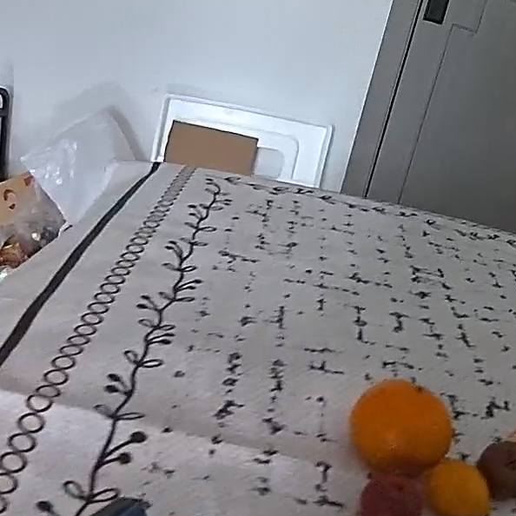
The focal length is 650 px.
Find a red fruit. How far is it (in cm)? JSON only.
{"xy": [393, 501], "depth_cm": 23.9}
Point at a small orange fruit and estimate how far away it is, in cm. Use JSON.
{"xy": [402, 427], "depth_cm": 26.2}
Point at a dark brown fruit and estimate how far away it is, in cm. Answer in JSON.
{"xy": [508, 466], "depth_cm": 27.1}
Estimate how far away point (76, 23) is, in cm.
149.7
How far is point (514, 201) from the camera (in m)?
1.850
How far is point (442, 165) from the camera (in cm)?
178.1
